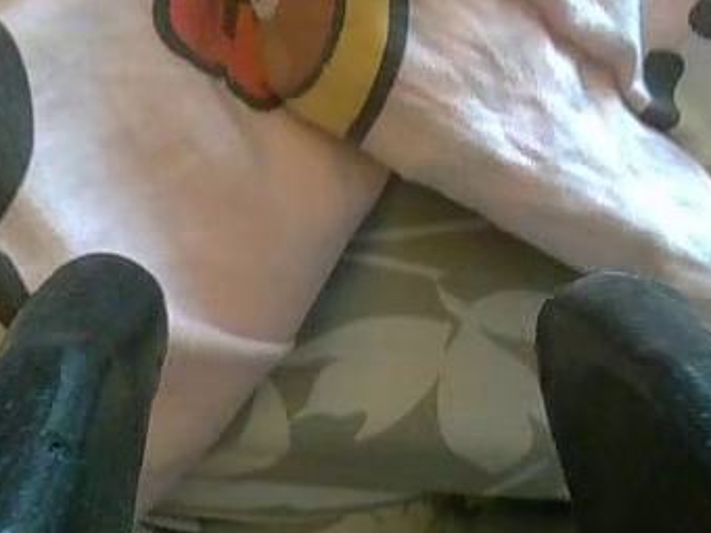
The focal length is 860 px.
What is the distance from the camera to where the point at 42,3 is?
0.178 metres

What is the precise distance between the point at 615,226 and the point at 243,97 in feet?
0.288

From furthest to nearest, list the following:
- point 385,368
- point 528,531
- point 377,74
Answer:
point 528,531 → point 385,368 → point 377,74

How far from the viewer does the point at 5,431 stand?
0.206 ft

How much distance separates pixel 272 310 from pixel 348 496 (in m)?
0.102

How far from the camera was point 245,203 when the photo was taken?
19.0cm

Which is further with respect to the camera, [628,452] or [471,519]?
[471,519]

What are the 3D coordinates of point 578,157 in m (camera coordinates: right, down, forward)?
(0.048, -0.024, 0.189)

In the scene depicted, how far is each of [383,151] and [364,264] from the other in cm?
4.5

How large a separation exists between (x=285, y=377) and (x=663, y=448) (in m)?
0.163

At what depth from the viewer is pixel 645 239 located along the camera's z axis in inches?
7.61

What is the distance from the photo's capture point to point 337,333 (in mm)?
227

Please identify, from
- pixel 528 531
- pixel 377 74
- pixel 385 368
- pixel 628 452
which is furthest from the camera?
pixel 528 531

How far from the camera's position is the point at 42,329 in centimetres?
7.9

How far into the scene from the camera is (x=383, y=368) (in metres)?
0.230

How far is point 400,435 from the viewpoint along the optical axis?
237 mm

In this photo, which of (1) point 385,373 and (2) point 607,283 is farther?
(1) point 385,373

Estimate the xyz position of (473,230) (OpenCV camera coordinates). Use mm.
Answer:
(30, -9, 223)

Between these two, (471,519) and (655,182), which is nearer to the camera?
(655,182)

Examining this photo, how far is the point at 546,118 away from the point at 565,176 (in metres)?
0.013

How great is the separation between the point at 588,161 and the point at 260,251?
0.247ft

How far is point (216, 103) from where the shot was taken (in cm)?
18.8

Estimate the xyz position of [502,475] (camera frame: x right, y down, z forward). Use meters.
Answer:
(0.043, 0.062, 0.253)
